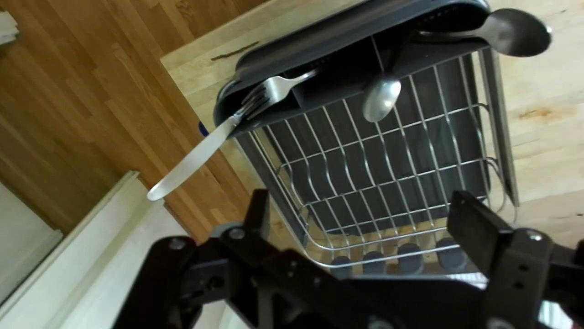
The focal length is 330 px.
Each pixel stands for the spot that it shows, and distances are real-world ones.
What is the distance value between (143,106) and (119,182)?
467 mm

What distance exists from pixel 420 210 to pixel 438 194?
4.3cm

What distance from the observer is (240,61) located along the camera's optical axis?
455 mm

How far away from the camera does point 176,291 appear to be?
87mm

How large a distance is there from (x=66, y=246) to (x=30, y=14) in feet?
3.51

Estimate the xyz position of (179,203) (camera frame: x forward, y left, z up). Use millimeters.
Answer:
(1995, 686, -226)

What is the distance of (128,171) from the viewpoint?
1955mm

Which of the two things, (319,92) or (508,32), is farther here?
(319,92)

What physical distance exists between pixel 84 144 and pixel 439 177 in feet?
6.51

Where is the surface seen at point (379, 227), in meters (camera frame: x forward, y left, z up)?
(0.596, -0.151, -0.110)

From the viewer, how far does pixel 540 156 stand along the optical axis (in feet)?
1.72

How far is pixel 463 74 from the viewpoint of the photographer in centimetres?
42.0

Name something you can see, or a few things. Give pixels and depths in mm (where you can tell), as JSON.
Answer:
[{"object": "knife", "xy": [194, 158]}, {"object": "fork", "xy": [277, 89], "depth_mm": 359}]

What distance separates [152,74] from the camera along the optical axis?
5.256ft

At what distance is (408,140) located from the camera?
48.8 cm

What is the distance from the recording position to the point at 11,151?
201.5 centimetres

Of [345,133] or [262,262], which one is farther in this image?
[345,133]

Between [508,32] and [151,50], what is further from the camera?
[151,50]
